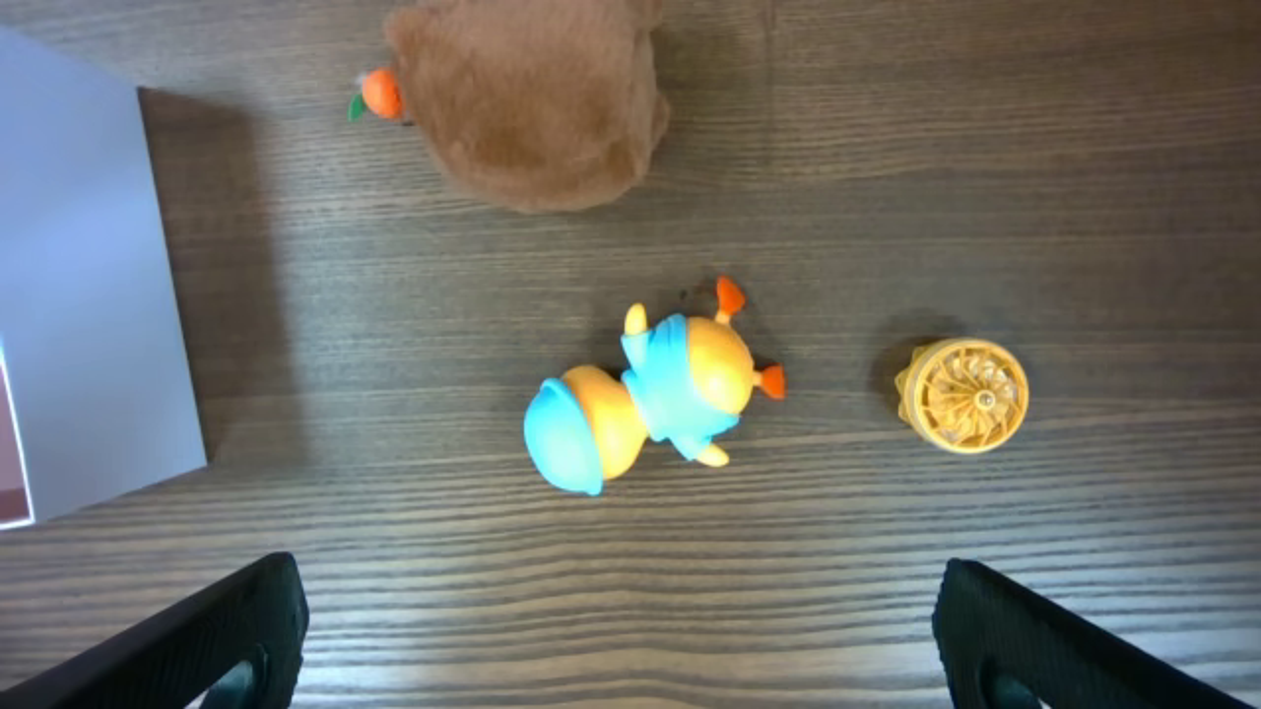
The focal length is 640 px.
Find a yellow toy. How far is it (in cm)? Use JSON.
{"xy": [676, 400], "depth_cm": 26.5}
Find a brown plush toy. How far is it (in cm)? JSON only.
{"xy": [536, 107], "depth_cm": 21.6}
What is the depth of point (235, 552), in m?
0.319
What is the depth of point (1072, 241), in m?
0.296
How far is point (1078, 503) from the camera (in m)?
0.303
